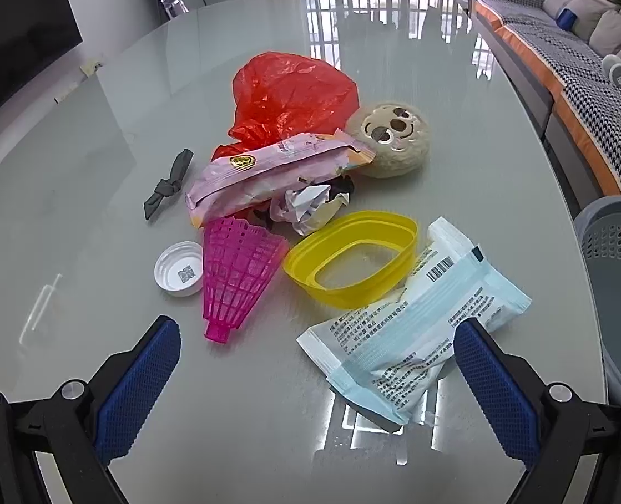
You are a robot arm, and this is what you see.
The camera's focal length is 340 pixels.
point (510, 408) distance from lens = 69 mm
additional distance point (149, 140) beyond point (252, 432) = 185 mm
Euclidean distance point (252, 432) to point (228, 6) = 1022 mm
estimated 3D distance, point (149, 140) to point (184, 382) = 287 mm
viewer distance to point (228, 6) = 770 mm
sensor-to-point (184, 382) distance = 183 mm
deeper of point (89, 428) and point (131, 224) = point (131, 224)
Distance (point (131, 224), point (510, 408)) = 293 mm
